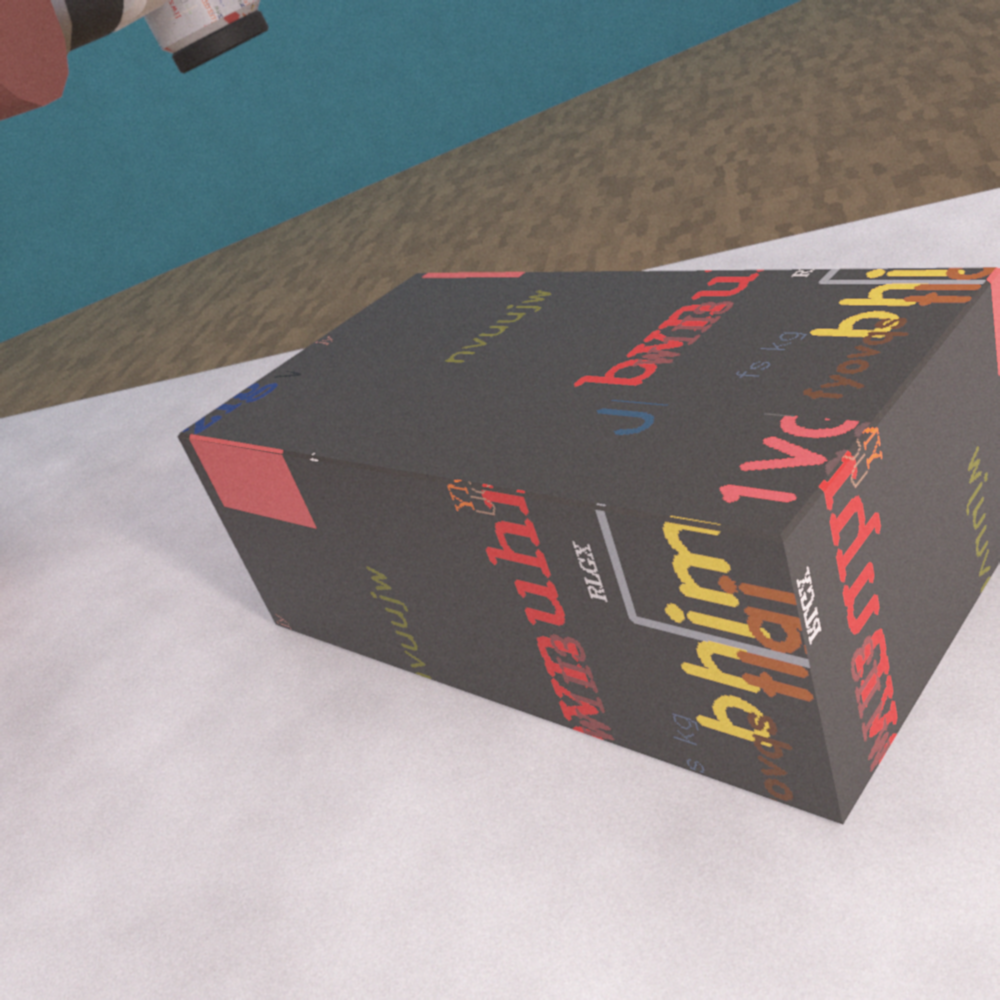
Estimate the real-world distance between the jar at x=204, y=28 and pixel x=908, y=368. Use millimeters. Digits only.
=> 673
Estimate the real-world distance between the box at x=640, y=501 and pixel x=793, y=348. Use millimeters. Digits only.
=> 53
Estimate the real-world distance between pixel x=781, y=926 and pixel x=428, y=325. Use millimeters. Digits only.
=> 168
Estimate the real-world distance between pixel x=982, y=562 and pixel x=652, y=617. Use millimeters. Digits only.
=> 82
